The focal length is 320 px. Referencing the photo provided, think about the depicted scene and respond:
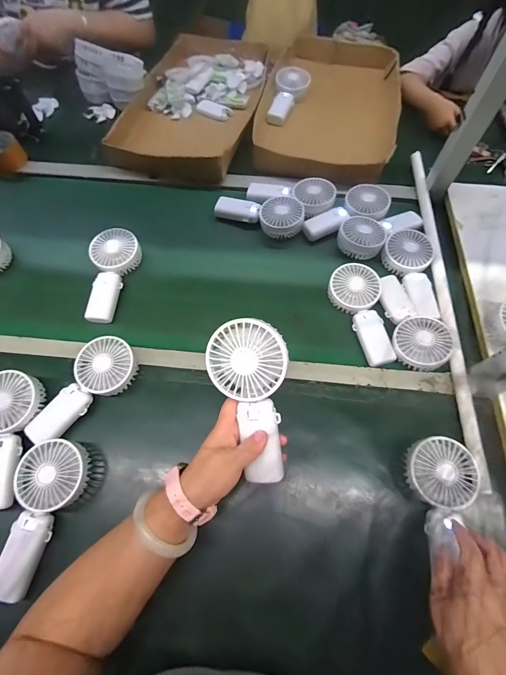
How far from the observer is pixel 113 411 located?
0.496 m

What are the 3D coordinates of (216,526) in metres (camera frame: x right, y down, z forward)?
(-0.051, 0.266, 0.452)

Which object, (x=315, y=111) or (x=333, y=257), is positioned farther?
(x=315, y=111)

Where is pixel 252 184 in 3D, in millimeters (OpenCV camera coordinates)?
(0, -326, 685)

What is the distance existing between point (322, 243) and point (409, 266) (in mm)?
170

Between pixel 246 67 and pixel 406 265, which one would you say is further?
pixel 246 67

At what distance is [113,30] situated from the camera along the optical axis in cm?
87.8

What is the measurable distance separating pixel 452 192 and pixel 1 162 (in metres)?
0.992

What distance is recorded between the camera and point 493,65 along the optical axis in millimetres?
484

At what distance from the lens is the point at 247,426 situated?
1.166ft

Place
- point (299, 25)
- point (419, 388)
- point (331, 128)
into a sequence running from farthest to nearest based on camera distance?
point (299, 25) → point (331, 128) → point (419, 388)

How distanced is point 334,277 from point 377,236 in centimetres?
12.4

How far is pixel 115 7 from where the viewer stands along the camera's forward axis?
0.866m

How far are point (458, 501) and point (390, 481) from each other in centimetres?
8.4

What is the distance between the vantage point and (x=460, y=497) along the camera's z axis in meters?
0.410

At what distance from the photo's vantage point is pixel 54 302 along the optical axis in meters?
0.609

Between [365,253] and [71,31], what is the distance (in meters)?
0.977

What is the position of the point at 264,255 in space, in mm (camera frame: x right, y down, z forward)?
(23, -166, 651)

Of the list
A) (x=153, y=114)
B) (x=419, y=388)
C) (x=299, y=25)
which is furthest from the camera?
(x=299, y=25)

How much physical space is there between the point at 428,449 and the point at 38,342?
645 millimetres

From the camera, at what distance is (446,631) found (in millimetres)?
326

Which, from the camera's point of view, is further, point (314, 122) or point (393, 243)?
point (314, 122)

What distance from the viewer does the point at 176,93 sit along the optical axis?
813mm
